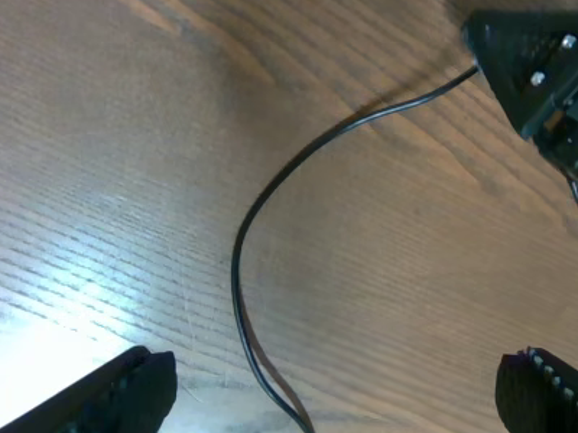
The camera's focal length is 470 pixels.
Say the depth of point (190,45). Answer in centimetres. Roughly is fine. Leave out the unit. 27
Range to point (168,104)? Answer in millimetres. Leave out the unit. 276
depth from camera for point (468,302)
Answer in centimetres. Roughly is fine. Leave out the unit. 34
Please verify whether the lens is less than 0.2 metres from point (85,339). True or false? False.
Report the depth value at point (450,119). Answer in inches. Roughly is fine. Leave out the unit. 12
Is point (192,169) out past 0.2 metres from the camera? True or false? True.
